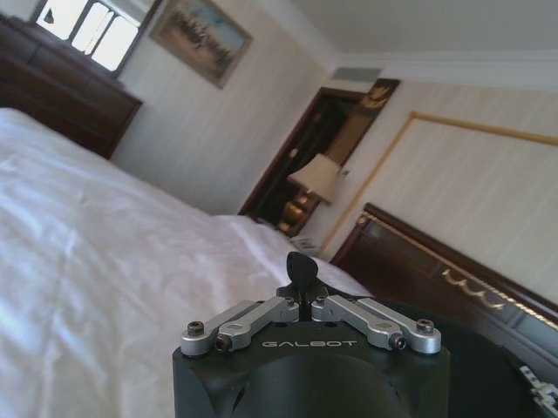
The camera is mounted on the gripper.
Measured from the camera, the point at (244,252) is 62 inches away.
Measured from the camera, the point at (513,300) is 65 inches away.
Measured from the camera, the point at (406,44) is 115 inches away.
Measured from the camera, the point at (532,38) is 81 inches away.
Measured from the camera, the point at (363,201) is 107 inches away.
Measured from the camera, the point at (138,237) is 39 inches away.
